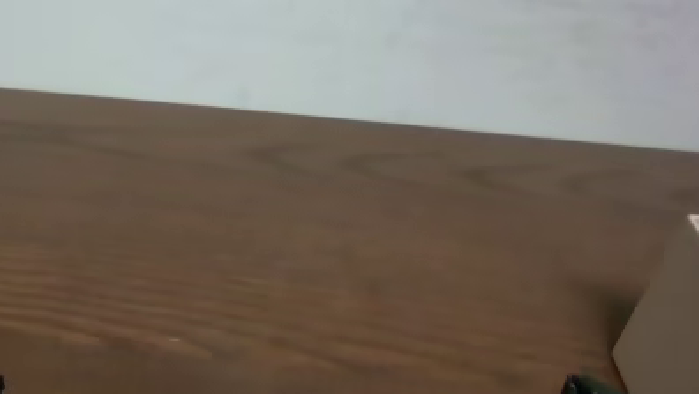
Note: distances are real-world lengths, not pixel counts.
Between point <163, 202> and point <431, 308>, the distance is 0.22 meters.
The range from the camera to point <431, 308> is 0.38 meters.
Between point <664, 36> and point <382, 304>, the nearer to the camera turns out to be point <382, 304>.
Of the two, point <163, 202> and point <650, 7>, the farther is point <650, 7>.
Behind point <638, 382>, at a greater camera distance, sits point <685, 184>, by 0.27 meters.
